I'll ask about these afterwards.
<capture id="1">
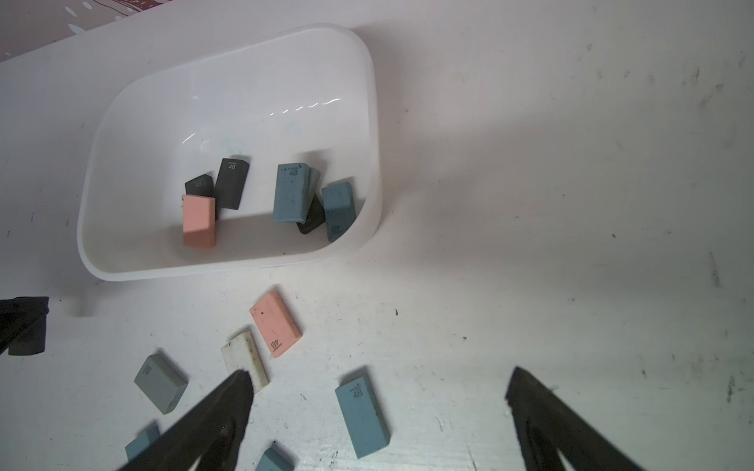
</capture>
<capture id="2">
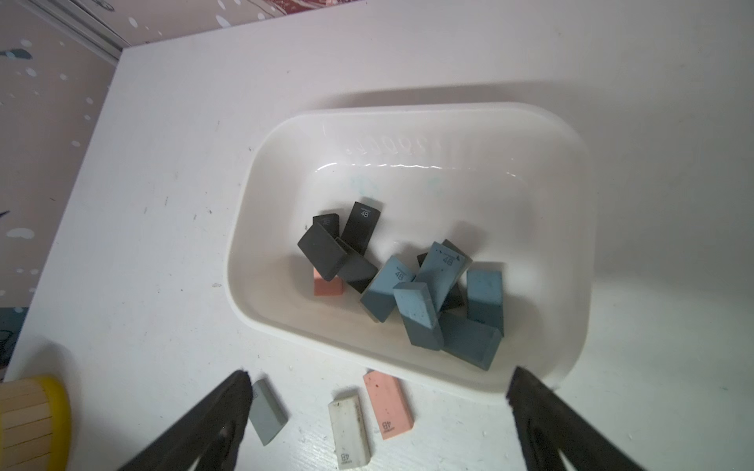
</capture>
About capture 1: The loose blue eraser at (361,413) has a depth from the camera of 189 mm.
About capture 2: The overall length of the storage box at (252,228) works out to 243 mm.
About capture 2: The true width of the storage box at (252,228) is 163 mm.
